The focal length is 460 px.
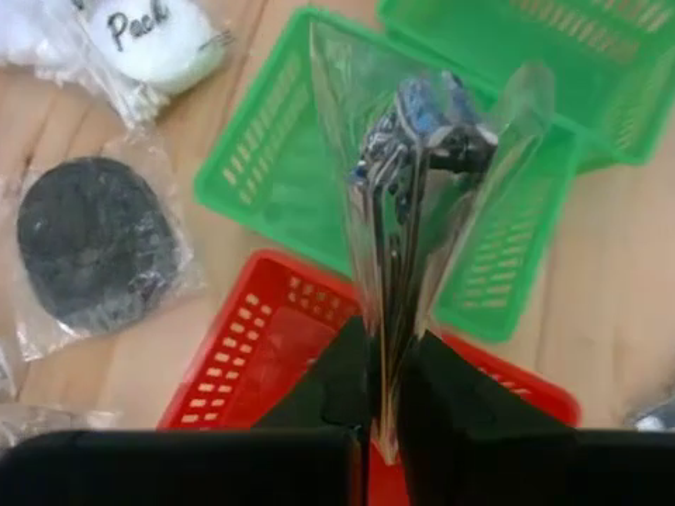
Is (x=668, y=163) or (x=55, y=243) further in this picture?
(x=668, y=163)

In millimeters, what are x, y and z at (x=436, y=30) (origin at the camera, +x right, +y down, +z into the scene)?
(64, -143, 292)

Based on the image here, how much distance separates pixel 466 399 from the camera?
0.214ft

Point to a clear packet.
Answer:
[418,155]

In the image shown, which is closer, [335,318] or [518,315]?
[518,315]

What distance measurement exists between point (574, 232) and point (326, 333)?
0.16 metres

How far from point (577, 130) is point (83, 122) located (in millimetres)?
265

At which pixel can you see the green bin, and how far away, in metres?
(298, 167), 0.263 metres

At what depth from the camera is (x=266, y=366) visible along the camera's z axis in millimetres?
236

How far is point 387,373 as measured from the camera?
0.09 metres

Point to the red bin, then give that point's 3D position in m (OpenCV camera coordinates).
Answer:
[265,368], at (-0.037, 0.060, 0.235)

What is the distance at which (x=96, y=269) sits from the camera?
0.768 ft

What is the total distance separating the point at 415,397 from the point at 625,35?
0.30 meters

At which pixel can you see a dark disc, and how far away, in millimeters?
[99, 242], 237 millimeters

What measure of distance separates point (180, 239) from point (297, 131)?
91mm

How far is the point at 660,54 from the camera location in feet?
0.84

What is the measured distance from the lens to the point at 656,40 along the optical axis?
0.855ft

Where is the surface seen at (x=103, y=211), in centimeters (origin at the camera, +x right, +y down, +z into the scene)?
(-12.4, -2.2, 24.1)

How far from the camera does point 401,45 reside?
0.23m

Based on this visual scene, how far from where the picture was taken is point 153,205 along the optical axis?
24.6cm

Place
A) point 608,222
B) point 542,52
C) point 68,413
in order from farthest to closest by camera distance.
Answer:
point 542,52
point 608,222
point 68,413
